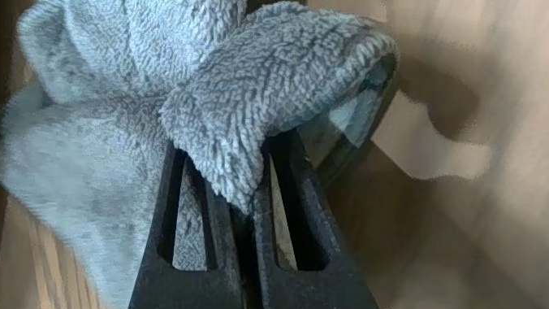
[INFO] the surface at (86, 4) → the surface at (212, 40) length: 4.5 cm
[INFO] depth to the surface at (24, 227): 27.6 cm
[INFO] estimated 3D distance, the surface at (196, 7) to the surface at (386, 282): 9.5 cm
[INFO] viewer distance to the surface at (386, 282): 16.0 cm
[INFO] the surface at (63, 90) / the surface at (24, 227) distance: 14.9 cm
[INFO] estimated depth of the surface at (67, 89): 15.9 cm
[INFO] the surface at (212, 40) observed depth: 11.9 cm
